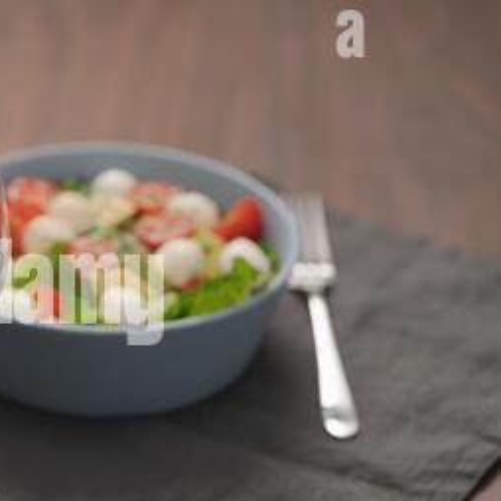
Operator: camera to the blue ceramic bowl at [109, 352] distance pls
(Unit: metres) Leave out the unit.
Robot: 1.11
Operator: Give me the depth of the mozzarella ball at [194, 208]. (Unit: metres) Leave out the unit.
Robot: 1.22
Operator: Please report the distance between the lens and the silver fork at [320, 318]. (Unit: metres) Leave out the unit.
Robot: 1.21
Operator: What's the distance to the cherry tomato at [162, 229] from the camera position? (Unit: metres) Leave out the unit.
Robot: 1.20
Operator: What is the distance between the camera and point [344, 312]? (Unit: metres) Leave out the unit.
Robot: 1.22
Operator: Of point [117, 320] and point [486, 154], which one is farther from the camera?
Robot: point [486, 154]
